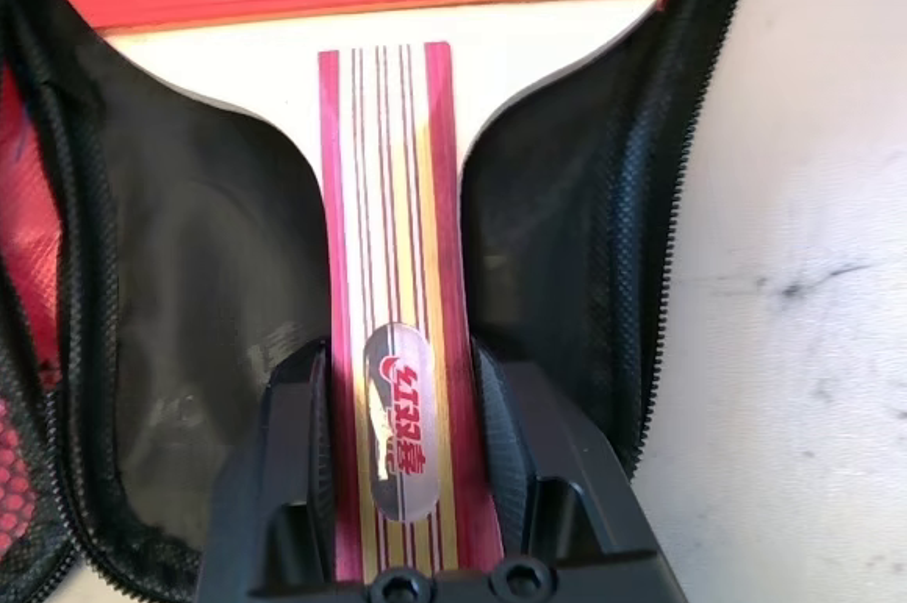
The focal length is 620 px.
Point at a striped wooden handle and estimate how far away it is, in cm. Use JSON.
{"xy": [415, 506], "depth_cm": 10.8}
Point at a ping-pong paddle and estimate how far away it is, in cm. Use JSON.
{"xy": [352, 46], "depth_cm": 11.0}
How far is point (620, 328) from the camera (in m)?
0.126
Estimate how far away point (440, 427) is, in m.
0.108
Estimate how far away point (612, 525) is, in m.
0.074
